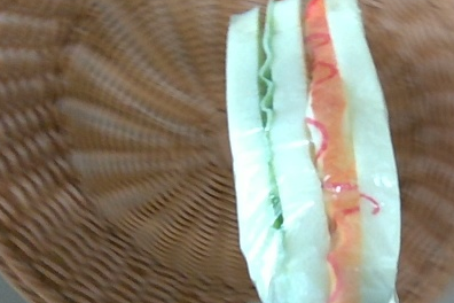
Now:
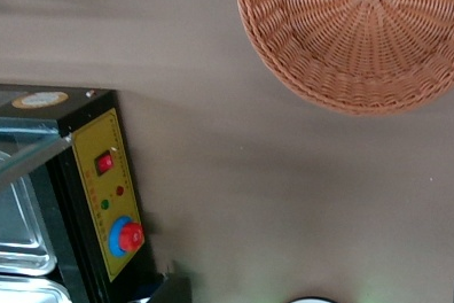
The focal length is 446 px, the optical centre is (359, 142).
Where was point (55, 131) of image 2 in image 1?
out of view
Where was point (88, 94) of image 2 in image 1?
out of view
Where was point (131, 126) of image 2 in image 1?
out of view
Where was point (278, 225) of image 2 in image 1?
out of view
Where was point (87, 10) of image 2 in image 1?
out of view
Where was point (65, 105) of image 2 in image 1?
out of view
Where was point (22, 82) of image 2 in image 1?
out of view
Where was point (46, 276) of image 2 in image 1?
out of view
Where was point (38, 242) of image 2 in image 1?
out of view
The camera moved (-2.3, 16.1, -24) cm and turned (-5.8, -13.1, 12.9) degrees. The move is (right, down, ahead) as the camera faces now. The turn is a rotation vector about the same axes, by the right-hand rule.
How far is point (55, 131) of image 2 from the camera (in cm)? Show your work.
Match in image 1: out of view, so can't triangulate
Depth ≈ 50.6 cm
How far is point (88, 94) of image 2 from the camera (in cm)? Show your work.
Match in image 1: out of view, so can't triangulate
Depth ≈ 58.6 cm
